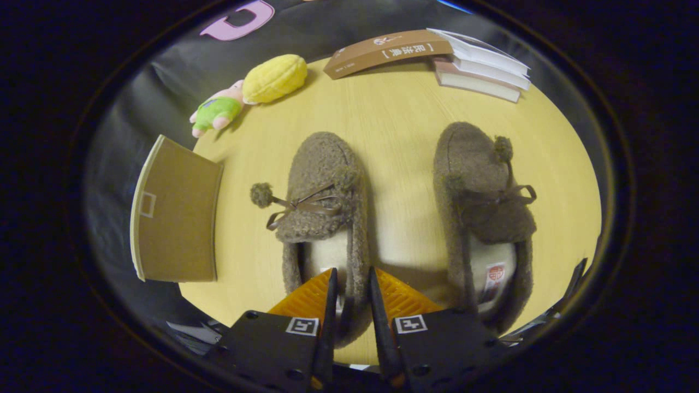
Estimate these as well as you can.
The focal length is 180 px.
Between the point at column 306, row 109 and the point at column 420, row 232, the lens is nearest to the point at column 420, row 232.
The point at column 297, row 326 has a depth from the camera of 6.1 cm.
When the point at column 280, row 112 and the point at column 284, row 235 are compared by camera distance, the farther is the point at column 280, row 112.
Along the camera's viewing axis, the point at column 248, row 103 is 32.6 cm out.
